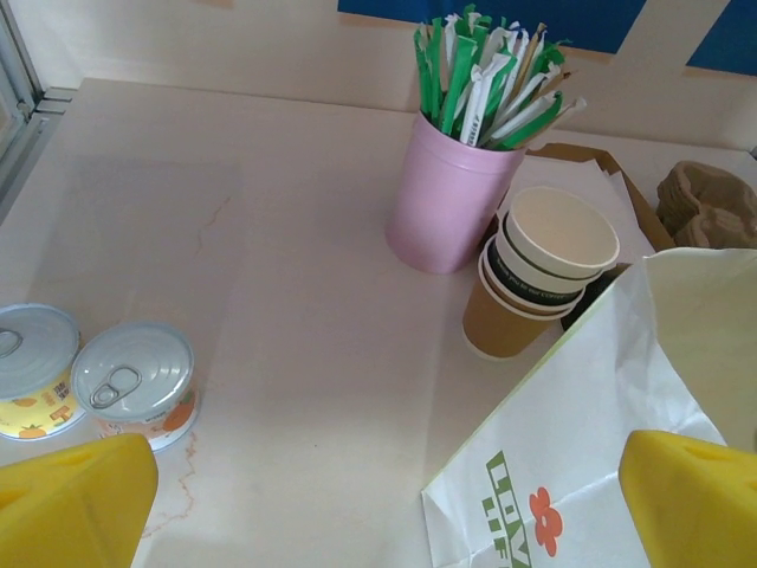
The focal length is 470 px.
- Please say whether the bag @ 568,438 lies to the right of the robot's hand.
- yes
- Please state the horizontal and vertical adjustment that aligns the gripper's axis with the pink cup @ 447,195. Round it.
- 6 cm to the right, 4 cm down
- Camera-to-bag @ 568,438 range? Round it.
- about 17 cm
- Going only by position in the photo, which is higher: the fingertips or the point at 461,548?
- the fingertips
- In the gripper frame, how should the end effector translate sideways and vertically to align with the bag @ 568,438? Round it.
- 7 cm to the right, 6 cm down
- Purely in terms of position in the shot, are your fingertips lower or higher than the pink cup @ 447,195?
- lower
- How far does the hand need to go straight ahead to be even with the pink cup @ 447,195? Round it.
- about 35 cm
